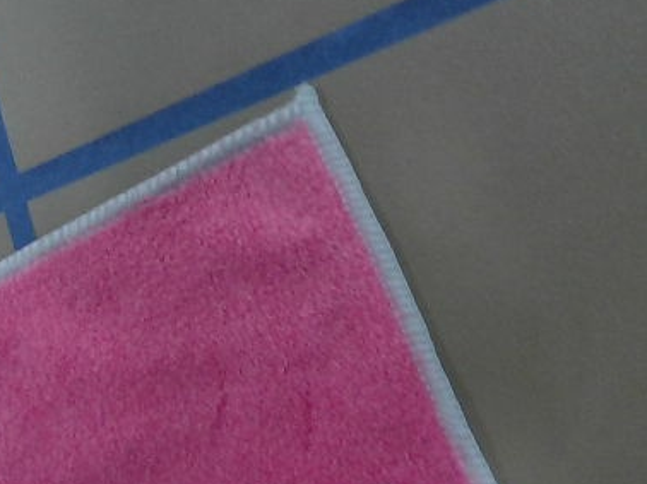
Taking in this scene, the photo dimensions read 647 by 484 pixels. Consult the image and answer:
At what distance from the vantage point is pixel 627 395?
0.662ft

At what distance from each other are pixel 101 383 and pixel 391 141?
0.386ft

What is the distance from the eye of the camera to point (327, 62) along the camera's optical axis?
221 millimetres

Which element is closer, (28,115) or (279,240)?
(279,240)

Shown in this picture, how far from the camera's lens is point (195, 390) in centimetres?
23.6

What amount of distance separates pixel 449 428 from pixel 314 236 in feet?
0.204

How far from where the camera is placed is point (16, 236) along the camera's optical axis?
0.847ft

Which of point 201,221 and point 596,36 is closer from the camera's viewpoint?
point 596,36

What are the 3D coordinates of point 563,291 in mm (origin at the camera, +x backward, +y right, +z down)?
(-205, 60, 12)

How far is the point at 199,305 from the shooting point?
0.234m

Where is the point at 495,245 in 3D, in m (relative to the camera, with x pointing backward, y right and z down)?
(-0.209, 0.044, 0.001)

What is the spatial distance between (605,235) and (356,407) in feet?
0.258

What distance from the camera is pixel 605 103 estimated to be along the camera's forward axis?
19.9cm

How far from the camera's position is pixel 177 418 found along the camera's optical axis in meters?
0.238

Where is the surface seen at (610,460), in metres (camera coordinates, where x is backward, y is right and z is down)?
(-0.204, 0.070, 0.054)

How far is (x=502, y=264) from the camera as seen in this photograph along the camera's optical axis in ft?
0.686

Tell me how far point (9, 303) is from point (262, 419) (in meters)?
0.096

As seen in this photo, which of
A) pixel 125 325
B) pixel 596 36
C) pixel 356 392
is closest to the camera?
pixel 596 36

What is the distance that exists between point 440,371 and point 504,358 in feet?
0.054

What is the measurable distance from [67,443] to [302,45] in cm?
14.7

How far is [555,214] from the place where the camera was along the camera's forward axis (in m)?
0.204

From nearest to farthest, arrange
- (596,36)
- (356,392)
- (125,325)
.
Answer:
(596,36) → (356,392) → (125,325)

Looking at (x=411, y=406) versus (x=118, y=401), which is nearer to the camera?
(x=411, y=406)
